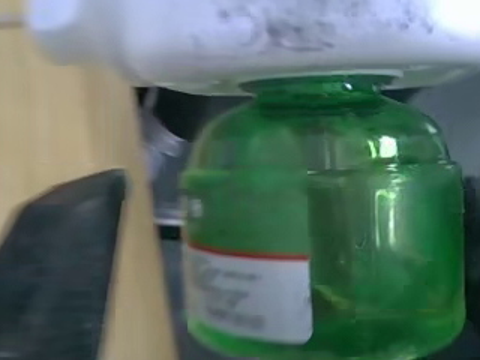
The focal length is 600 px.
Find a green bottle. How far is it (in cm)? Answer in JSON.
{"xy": [324, 186], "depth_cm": 7.6}
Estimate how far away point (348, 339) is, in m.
0.081
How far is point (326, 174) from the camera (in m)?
0.075
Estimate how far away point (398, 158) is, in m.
0.078
